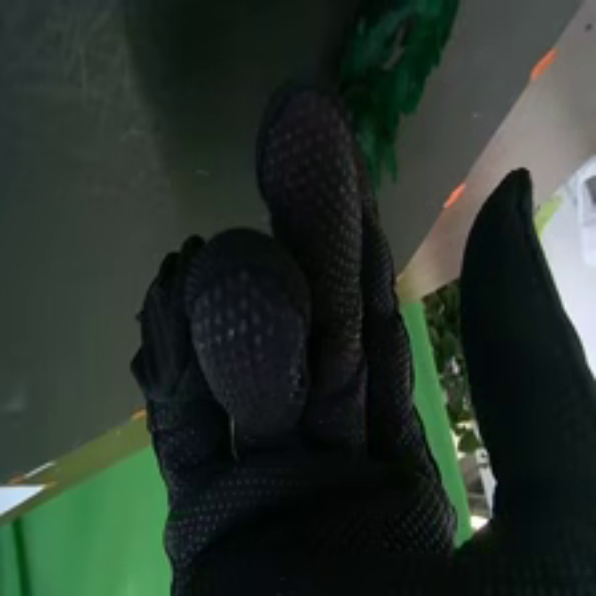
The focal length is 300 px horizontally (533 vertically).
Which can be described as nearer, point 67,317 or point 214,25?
point 214,25

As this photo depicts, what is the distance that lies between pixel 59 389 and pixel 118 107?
0.17 m

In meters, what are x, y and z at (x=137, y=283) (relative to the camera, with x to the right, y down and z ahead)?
(-0.091, -0.004, 0.166)

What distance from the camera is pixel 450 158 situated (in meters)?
0.21

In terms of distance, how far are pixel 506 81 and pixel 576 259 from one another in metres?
2.91

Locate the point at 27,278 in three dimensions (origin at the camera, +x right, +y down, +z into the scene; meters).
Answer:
(-0.119, -0.004, 0.130)

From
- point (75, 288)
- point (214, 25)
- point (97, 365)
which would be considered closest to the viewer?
point (214, 25)

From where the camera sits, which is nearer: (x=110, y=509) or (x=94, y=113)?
(x=94, y=113)

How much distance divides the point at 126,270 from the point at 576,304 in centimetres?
316.6

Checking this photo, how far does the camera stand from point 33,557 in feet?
3.53

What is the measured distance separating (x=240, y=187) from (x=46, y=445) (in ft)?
0.81

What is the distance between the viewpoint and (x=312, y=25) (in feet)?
0.34

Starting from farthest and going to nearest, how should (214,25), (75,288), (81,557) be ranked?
(81,557)
(75,288)
(214,25)

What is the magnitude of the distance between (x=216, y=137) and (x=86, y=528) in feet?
4.41

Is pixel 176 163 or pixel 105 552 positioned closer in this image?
pixel 176 163

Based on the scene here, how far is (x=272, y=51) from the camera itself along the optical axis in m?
0.10

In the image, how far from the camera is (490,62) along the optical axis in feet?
0.52

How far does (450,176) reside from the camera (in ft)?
0.77

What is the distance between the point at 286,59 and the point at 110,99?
0.192ft

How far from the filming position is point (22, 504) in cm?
34.5

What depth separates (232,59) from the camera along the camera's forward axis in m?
0.10

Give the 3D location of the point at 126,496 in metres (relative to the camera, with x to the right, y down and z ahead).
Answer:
(-0.663, 0.428, 1.133)

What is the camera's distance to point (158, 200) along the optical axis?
5.20 inches
